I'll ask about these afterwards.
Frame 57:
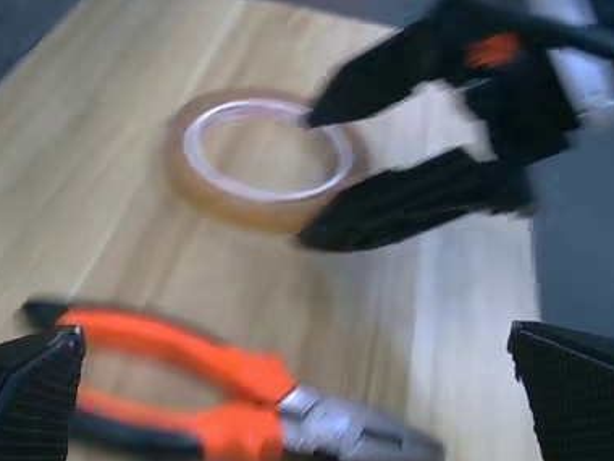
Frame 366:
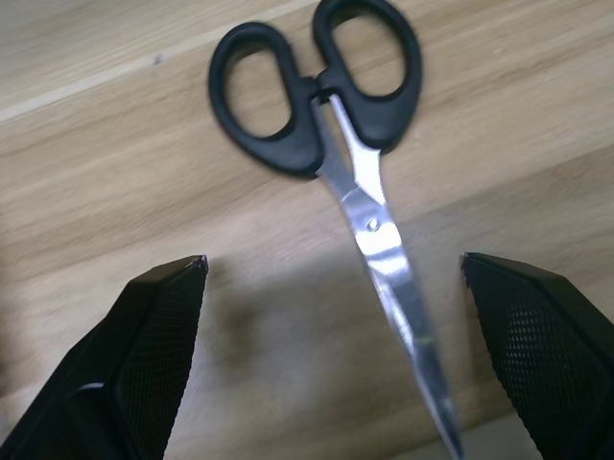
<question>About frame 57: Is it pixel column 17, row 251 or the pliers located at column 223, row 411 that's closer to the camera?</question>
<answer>The pliers located at column 223, row 411.</answer>
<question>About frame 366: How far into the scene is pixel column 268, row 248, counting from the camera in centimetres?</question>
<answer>11.4cm.</answer>
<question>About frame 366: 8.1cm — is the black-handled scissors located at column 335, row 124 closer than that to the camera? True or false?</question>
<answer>False.</answer>
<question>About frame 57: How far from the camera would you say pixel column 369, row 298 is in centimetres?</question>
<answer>27.1cm.</answer>
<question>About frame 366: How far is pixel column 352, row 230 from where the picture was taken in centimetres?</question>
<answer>11.2cm.</answer>
